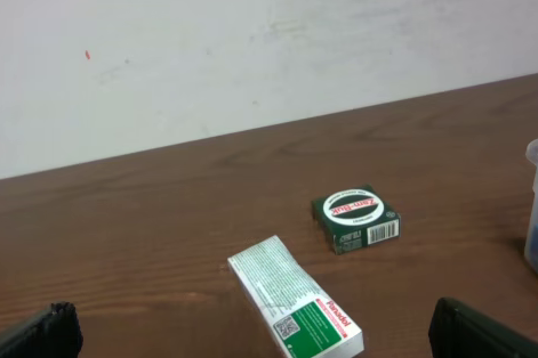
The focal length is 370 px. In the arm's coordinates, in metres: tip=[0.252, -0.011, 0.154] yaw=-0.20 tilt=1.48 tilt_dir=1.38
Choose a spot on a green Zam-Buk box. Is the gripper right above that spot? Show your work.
Green Zam-Buk box: pixel (359, 220)
Where the gripper would land: below the image
Gap right in the image ≈ 0.081 m
Gap up in the image ≈ 0.207 m
Image right, in the arm's axes = (cos(yaw), sin(yaw)) = (cos(-0.20), sin(-0.20)) = (0.980, -0.199)
Image up, in the arm's axes = (-sin(yaw), cos(yaw)) = (0.199, 0.980)
Move = gap right * image right + gap up * image up = 0.081 * (0.980, -0.199) + 0.207 * (0.199, 0.980) = (0.121, 0.187) m
New position = tip + move = (0.252, -0.011) + (0.121, 0.187) = (0.373, 0.176) m
Length of the move = sqrt(0.121^2 + 0.187^2) = 0.223 m
Lined up (within 0.02 m)? 0.223 >= 0.02, so no
